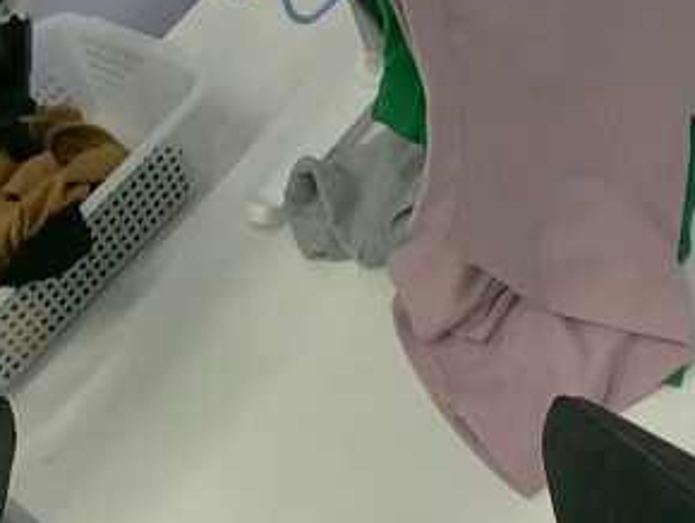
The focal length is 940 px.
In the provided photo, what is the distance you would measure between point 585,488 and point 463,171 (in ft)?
1.327

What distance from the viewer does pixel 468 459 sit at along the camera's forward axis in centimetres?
60.4

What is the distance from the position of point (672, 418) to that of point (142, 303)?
16.67 inches

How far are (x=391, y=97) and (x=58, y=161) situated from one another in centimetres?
33.3

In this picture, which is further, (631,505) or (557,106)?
(557,106)

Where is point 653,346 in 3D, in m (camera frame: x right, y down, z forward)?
(0.190, 0.053, 0.596)

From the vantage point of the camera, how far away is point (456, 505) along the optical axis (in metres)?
0.586

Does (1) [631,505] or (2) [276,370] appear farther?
(2) [276,370]

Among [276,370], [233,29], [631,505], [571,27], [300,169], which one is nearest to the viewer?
[631,505]

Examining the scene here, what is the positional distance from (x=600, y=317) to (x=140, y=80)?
478 millimetres

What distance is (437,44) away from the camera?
0.471 metres

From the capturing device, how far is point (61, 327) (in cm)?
77.4

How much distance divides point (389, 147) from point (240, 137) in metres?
0.176

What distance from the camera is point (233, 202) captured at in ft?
2.684

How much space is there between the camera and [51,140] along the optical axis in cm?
76.7

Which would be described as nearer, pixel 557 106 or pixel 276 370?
pixel 557 106

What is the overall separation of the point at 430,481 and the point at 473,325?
110mm

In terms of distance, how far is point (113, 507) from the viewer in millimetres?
665

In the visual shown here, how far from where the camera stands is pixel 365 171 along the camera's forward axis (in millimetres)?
750

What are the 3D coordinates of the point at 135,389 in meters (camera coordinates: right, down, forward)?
(-0.167, 0.101, 0.726)

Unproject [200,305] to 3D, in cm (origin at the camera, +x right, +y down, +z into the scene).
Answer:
(-12.0, 3.6, 75.6)

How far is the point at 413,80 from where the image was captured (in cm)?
54.7

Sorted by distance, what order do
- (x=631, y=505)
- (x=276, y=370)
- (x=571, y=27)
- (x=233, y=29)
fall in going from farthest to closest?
(x=233, y=29) > (x=276, y=370) > (x=571, y=27) > (x=631, y=505)
